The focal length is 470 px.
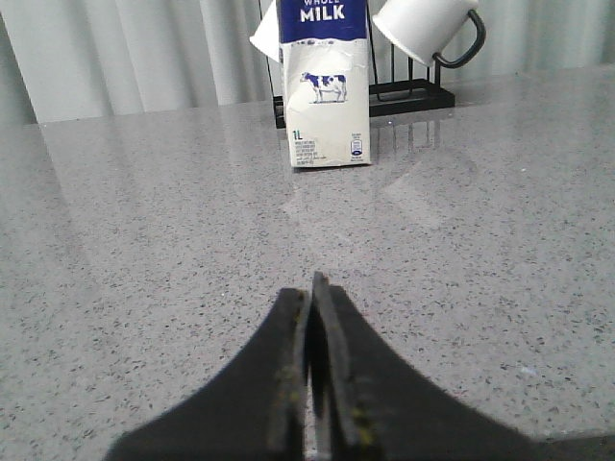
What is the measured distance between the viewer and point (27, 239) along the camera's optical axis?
1.179ft

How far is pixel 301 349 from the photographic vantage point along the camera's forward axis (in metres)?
0.083

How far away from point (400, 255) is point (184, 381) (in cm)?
14.2

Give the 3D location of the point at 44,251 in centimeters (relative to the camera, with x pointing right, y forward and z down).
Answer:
(-18.6, 33.8, 2.8)

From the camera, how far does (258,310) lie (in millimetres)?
250

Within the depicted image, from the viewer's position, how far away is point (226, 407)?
0.063 meters

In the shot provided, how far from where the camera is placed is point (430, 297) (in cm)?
24.6

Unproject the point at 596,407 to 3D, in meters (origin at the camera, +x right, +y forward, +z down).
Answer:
(0.107, 0.177, 0.073)

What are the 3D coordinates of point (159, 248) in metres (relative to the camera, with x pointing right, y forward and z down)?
(-0.102, 0.326, 0.025)

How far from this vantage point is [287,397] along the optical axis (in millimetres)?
66

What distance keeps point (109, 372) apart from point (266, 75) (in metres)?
0.599

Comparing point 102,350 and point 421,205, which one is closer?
point 102,350

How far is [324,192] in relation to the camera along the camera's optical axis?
38.6 cm

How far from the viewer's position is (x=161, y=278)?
11.39 inches

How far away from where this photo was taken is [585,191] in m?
0.342

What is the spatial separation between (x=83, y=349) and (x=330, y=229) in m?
0.165

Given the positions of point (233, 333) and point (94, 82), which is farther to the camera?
point (94, 82)

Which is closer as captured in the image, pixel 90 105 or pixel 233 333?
pixel 233 333

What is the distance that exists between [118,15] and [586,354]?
0.707m

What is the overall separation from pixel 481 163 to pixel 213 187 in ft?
0.768

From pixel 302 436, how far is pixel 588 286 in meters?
0.231

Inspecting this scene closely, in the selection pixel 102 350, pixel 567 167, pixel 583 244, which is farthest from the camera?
pixel 567 167

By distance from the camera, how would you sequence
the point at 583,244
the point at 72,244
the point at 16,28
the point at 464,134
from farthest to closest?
the point at 16,28 → the point at 464,134 → the point at 72,244 → the point at 583,244
